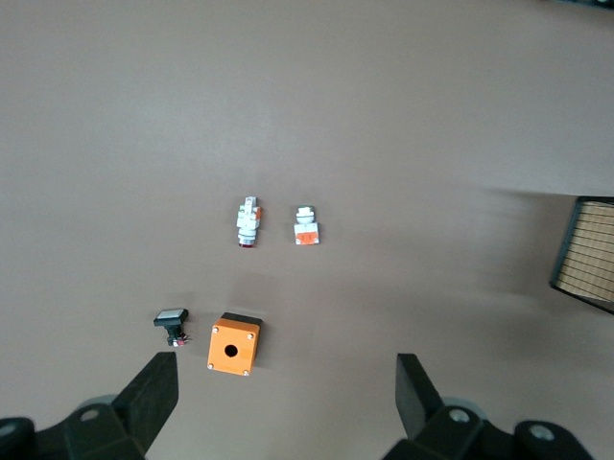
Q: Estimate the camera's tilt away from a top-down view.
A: 8°
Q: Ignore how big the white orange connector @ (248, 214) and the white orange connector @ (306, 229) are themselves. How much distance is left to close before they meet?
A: 58 millimeters
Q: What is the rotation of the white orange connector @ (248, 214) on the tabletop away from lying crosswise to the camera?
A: 89°
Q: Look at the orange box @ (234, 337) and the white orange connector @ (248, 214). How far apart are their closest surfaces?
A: 120 millimeters
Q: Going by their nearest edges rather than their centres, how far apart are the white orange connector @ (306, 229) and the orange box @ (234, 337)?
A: 155 millimeters
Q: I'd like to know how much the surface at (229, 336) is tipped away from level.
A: 2°
